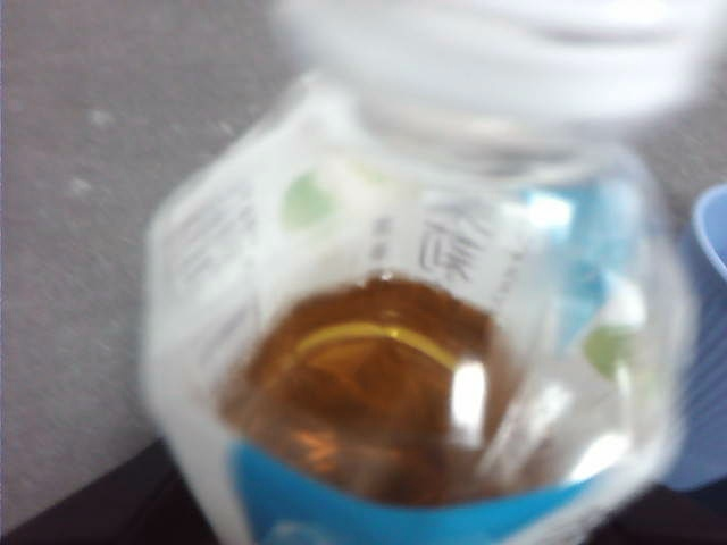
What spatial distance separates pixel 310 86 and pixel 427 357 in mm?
286

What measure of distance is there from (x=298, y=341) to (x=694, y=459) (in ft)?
0.56

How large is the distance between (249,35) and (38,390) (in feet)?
1.19

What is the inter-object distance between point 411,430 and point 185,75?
350 millimetres

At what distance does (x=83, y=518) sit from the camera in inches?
2.82

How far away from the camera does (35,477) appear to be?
197mm

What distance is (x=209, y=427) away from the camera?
0.10 metres

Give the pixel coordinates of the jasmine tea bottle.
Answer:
(422, 340)

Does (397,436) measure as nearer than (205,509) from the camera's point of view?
No

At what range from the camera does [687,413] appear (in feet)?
0.61

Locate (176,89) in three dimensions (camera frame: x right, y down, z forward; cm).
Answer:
(-14.8, -14.0, 39.2)

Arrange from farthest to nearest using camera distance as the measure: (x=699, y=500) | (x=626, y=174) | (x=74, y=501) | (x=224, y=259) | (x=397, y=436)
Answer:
(x=626, y=174) > (x=224, y=259) > (x=699, y=500) > (x=397, y=436) > (x=74, y=501)

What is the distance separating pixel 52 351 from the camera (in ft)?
0.77

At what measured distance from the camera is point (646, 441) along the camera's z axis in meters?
0.23

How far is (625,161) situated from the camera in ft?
1.32

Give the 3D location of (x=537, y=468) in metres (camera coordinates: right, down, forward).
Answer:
(0.029, 0.034, 0.090)

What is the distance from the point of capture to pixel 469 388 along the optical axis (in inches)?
7.89

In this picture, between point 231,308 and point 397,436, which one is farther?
point 231,308
